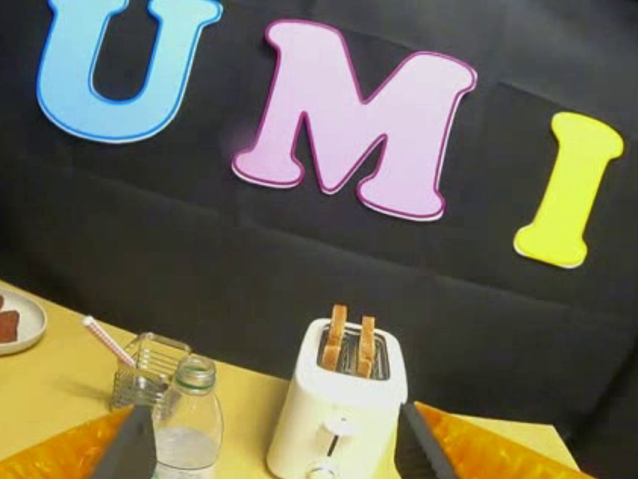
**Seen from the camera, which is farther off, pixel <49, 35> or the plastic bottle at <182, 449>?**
Pixel <49, 35>

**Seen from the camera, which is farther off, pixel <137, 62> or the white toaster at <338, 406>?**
Pixel <137, 62>

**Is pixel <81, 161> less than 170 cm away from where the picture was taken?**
Yes

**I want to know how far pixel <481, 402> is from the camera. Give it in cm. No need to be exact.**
88 cm

